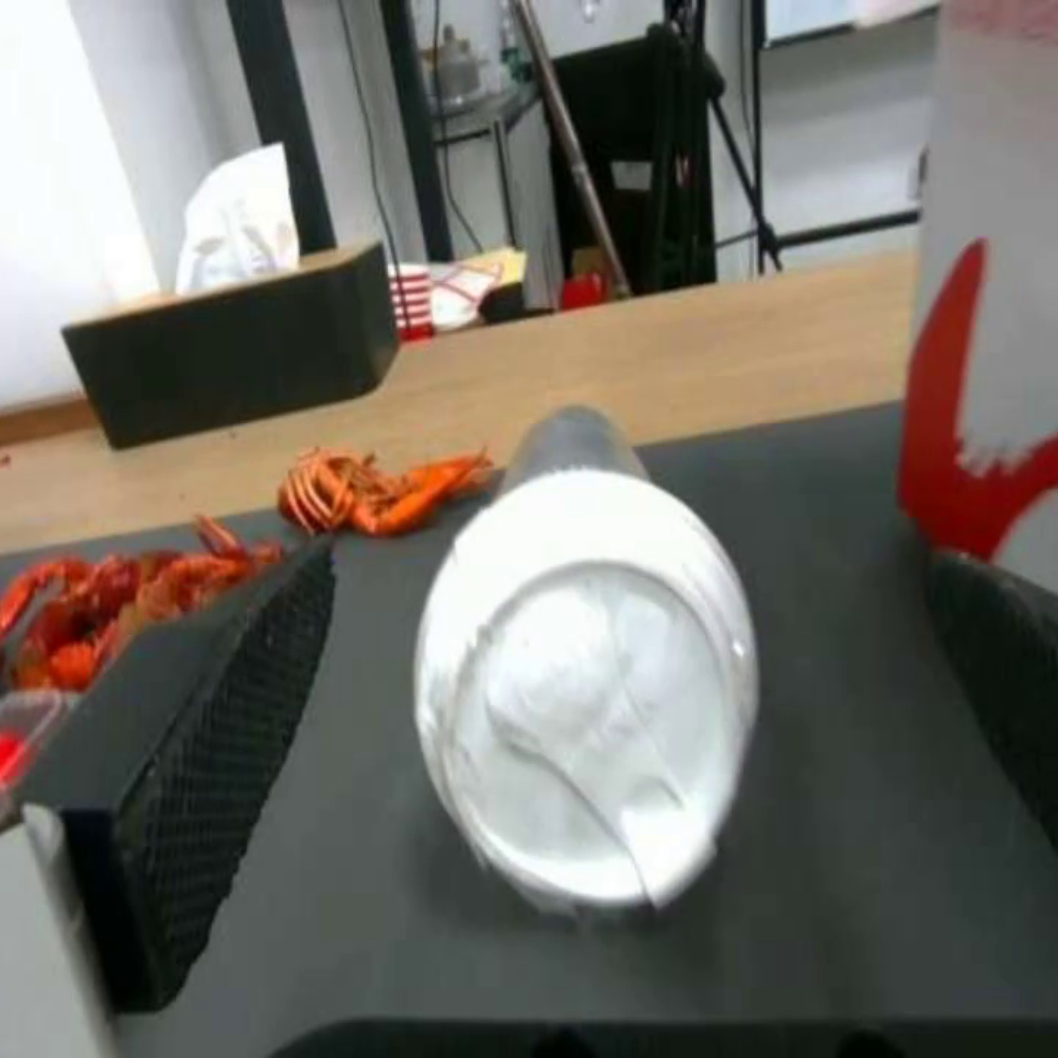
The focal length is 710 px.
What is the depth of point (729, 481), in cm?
36.2
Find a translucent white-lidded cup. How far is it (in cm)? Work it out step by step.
Position in the image: (591, 685)
Endpoints: (416, 659), (754, 659)
Apparent size = 754 - 416 = 338 px
Physical size ≈ 8.7 cm
Distance from the camera = focal length · physical size / apparent size = 710 · 8.7 / 338 = 18.3 cm
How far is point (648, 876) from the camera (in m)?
0.186
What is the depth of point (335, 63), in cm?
95.4
